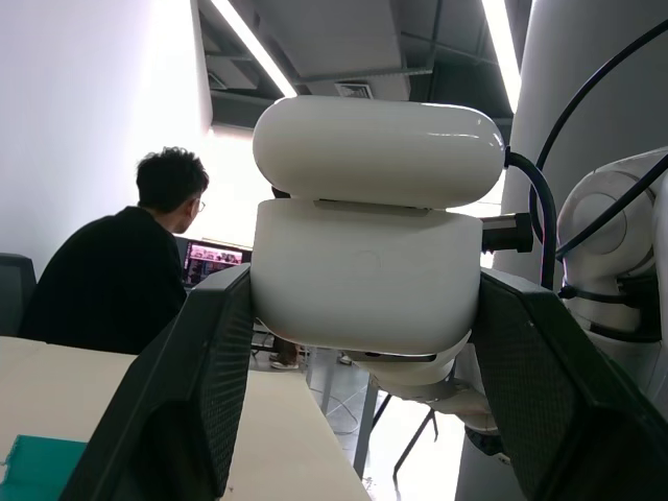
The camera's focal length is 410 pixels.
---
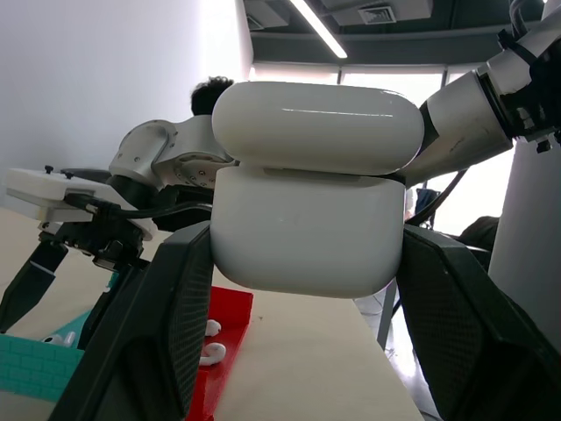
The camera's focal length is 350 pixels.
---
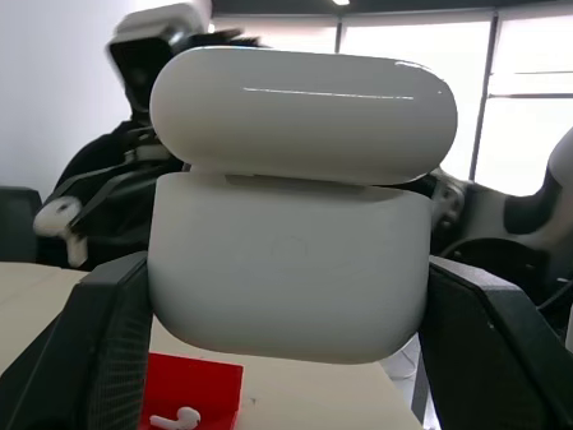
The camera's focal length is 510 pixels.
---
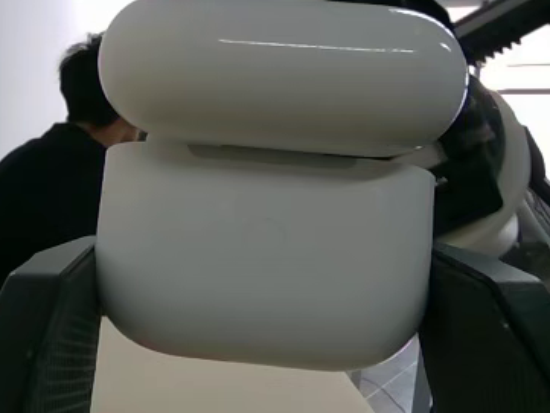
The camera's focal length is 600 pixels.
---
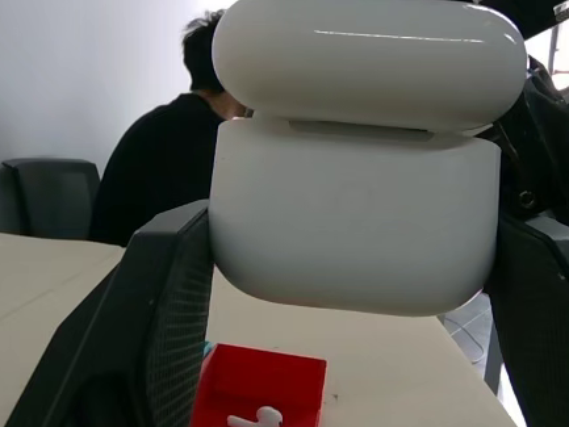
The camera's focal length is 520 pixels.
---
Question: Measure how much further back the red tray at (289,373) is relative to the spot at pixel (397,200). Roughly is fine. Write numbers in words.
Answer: twenty-five centimetres

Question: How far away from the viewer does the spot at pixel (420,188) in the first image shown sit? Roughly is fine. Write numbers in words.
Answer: eight centimetres

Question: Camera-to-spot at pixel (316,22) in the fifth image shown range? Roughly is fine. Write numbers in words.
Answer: eight centimetres

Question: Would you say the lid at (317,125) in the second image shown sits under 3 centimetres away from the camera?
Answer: no

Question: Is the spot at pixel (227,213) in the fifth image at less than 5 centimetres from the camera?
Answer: no

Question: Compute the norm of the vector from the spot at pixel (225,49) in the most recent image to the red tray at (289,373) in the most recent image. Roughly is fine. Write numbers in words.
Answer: twenty-nine centimetres

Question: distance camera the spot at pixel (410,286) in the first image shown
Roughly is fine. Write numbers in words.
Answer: eight centimetres

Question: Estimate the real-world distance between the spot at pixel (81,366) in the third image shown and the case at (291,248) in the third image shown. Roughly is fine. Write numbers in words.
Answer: four centimetres

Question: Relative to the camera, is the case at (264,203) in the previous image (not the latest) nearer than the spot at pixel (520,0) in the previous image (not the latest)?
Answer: yes

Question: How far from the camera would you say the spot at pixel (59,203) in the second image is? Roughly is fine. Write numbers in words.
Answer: twenty-two centimetres

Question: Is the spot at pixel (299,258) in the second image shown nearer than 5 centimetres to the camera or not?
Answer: no

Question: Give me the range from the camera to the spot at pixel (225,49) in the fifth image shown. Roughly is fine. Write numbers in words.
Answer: eight centimetres

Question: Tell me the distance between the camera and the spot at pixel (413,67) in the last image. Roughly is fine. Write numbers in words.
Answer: eight centimetres

